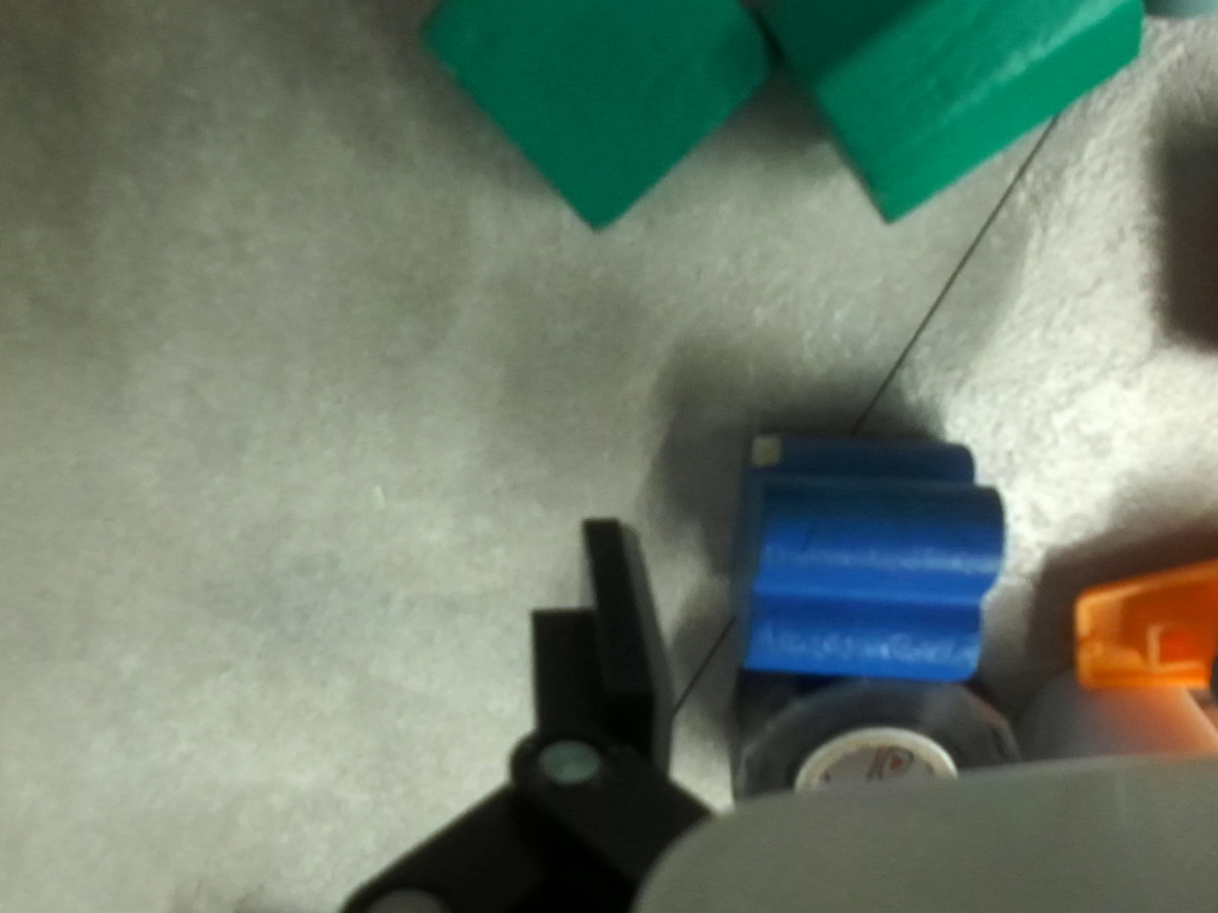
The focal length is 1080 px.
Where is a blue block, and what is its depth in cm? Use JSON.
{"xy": [870, 540], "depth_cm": 17.9}
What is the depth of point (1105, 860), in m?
0.075
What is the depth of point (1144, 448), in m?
0.205
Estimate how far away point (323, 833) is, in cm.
27.0
